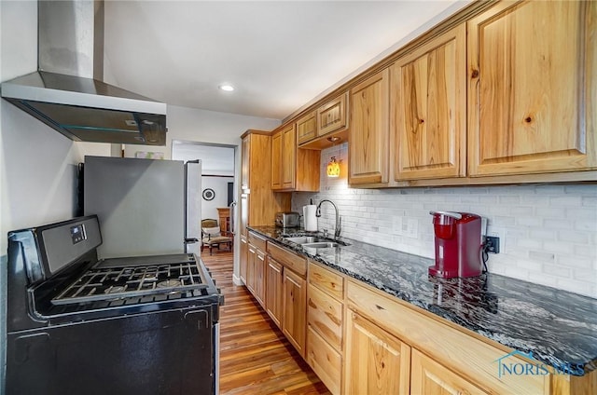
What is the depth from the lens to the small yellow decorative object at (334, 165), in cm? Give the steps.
Edges: (333, 156), (333, 177)
Real span parallel to the image plane ≈ 21.7 cm
Span in pixels = 177 − 156 = 21 px
Focal length ≈ 270 px
Distance from the camera = focal length × real span ÷ span in pixels = 270 × 21.7 ÷ 21 = 279.0 cm
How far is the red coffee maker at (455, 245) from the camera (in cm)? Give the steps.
Edges: (453, 211), (453, 278)
Real span parallel to the image plane ≈ 34.2 cm
Span in pixels = 278 − 211 = 67 px
Distance from the camera = focal length × real span ÷ span in pixels = 270 × 34.2 ÷ 67 = 137.8 cm
